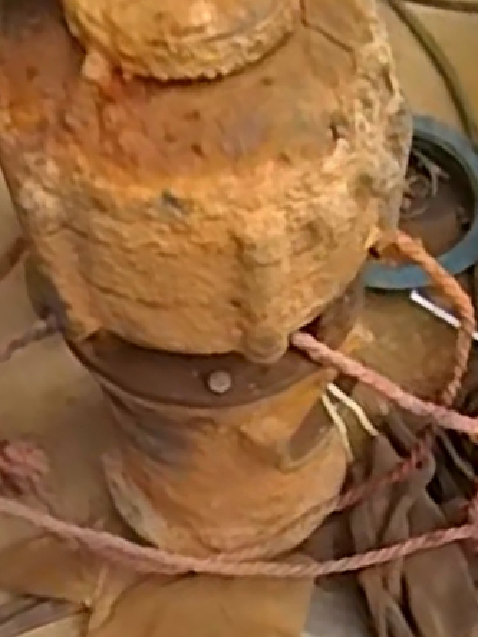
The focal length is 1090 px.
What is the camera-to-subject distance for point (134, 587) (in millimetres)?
692

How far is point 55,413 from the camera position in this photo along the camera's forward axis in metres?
0.784

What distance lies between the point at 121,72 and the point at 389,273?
0.436 m

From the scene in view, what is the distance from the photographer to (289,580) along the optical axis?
0.684m

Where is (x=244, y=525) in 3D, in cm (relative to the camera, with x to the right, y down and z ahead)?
(0.4, 12.5, 65.3)

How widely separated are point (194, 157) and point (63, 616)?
409 millimetres

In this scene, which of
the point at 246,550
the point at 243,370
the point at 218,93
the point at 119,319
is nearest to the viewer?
the point at 218,93

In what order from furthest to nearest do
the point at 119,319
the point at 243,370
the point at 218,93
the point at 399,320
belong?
the point at 399,320, the point at 243,370, the point at 119,319, the point at 218,93

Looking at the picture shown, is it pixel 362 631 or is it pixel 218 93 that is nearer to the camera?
pixel 218 93

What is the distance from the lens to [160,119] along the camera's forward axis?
37.8 cm

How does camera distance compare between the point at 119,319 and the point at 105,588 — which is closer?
the point at 119,319

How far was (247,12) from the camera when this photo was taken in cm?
36.3

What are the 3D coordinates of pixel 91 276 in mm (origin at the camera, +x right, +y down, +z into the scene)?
(-55, -16, 419)

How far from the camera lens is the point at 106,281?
0.418 meters

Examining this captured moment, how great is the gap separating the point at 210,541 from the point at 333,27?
361 mm

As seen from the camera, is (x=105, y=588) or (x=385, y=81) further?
(x=105, y=588)

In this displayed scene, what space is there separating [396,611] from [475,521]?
79mm

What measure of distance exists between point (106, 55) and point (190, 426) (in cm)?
21.8

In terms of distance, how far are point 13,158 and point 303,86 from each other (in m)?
0.105

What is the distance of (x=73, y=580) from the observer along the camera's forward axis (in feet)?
2.286

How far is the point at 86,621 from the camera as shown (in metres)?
0.692

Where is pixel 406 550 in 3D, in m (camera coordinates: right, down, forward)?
(0.101, 0.139, 0.644)

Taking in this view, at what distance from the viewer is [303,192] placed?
38.7 centimetres
